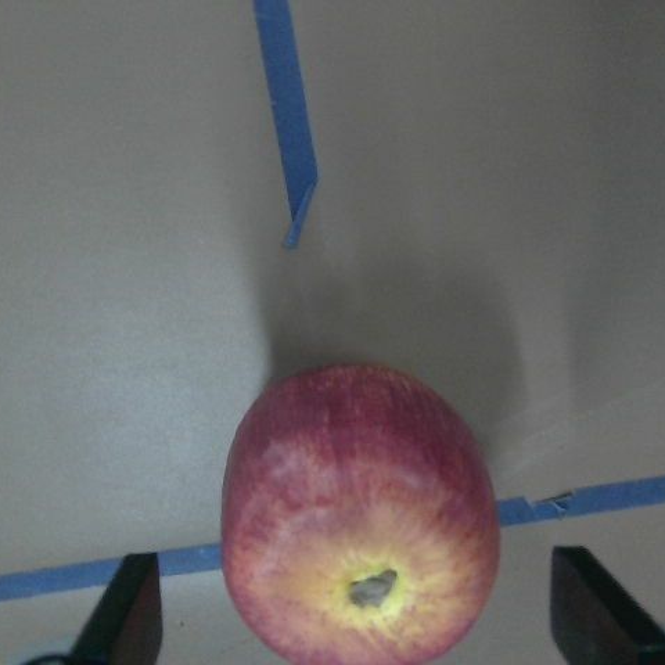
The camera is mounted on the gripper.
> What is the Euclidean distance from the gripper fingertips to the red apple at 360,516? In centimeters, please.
2.3 cm.
